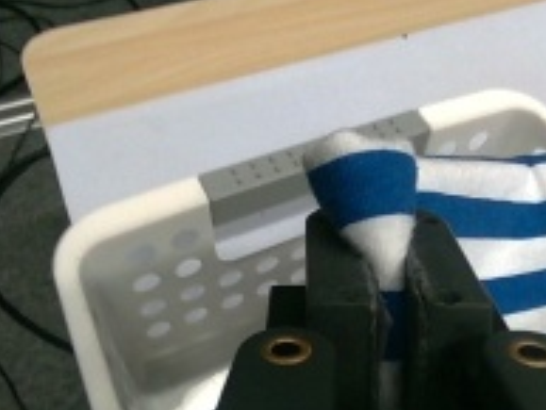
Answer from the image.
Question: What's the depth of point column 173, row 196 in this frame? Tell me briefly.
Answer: Maybe 18.6 centimetres.

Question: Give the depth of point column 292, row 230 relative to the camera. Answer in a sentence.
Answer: The depth is 21.5 centimetres.

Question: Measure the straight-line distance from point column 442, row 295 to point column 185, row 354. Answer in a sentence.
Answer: I'd say 16.5 centimetres.

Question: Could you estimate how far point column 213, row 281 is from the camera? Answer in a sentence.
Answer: Point column 213, row 281 sits about 21.6 centimetres away.

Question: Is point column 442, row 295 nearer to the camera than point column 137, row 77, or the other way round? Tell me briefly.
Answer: Going with point column 442, row 295.

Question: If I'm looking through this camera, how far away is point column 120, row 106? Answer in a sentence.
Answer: The camera is 33.5 centimetres from point column 120, row 106.

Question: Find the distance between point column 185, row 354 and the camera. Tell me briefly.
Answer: Roughly 23.0 centimetres from the viewpoint.

